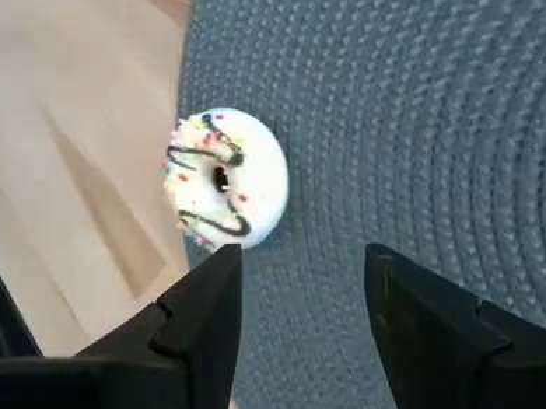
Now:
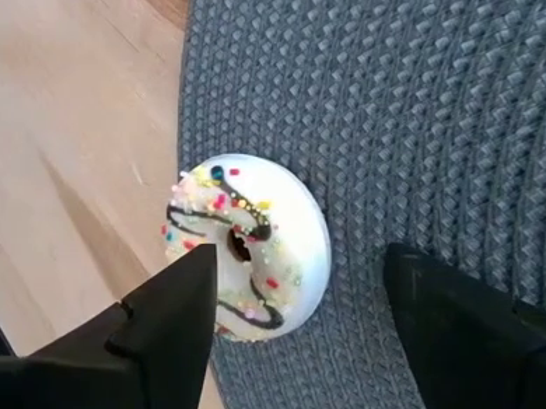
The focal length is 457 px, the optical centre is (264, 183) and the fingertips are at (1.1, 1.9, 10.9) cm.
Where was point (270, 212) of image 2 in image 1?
[243, 144]
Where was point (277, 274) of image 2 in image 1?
[247, 192]
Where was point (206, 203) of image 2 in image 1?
[197, 141]
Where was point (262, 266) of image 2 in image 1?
[236, 186]
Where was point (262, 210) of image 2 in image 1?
[237, 143]
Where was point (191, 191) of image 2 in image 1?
[186, 133]
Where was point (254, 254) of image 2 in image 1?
[230, 178]
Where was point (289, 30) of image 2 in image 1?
[265, 19]
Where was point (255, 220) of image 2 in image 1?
[232, 151]
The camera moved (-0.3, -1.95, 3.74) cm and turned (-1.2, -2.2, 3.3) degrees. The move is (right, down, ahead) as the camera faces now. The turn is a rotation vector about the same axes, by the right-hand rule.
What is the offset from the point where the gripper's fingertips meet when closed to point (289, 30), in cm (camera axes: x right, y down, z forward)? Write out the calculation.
Same point in image 1: (265, 19)
Lens distortion: small
Without the rotation = (265, 19) rotated by (1.2, 2.2, -3.3) degrees = (273, 8)
Shift in y = 8 − 30 = -22 px
Pixels from centre = 8 − 183 = -175 px
Depth = (focal length × move down − pixels from centre × move ahead) / shift = (457 × (-1.95) − (-175) × 3.74) / (-22) = (-891.15 − (-654.5)) / (-22) = -236.65 / (-22) = 10.8 cm
Right of the camera = (x − centre x) × depth / focal length = (289 − 264) × 10.8 / 457 = 0.6 cm
Down from the camera = (y − centre y) × depth / focal length = (30 − 183) × 10.8 / 457 = -3.6 cm
Offset = (right, down, depth) − fingertips = (0.6, -3.6, 10.8) − (1.1, 1.9, 10.9) = (-0.5, -5.5, -0.1) cm
If I closed now, would that point be between the fingertips? no
